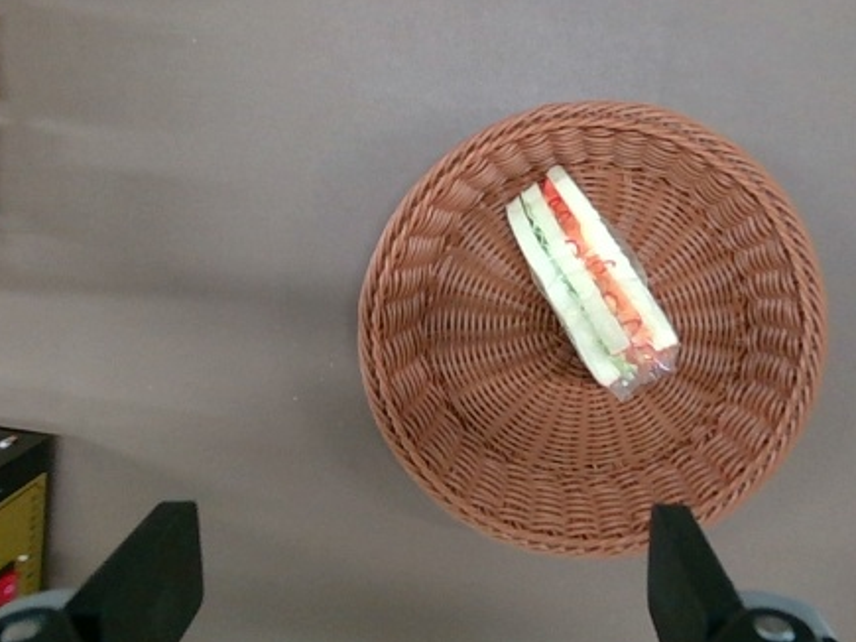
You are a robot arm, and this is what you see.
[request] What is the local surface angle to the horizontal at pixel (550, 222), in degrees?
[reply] 49°
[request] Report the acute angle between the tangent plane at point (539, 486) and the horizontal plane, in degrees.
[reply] 53°
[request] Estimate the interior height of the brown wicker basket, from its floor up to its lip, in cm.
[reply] 4.4 cm
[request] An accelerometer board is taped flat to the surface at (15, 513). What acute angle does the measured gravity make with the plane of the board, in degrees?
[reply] 1°
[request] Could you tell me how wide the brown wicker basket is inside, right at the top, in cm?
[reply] 27.5 cm
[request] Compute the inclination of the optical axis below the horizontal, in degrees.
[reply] 78°
